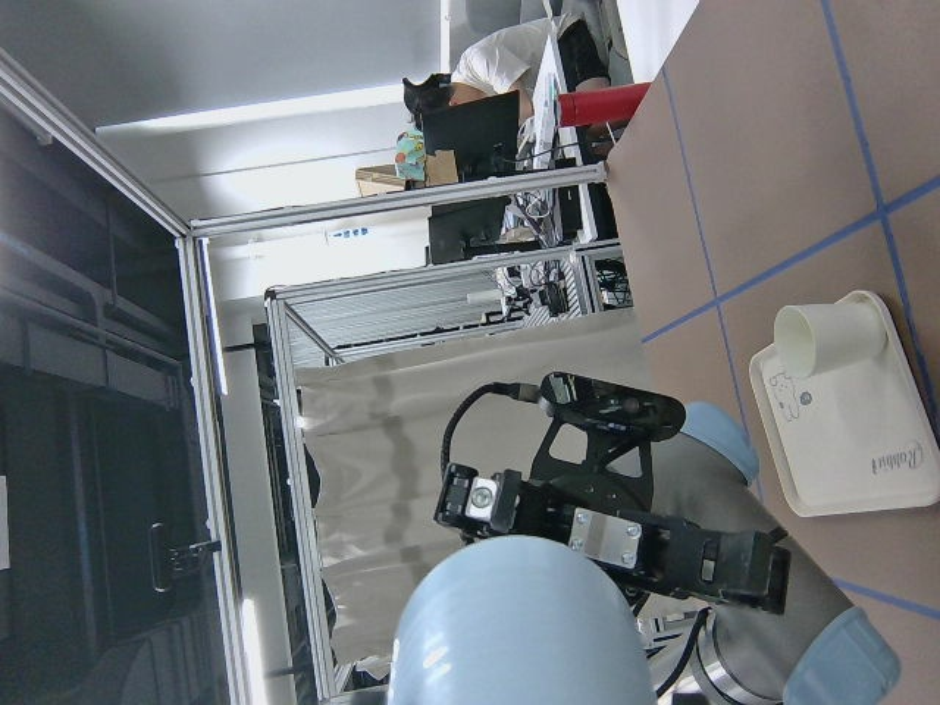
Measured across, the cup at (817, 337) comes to 6.5 cm.
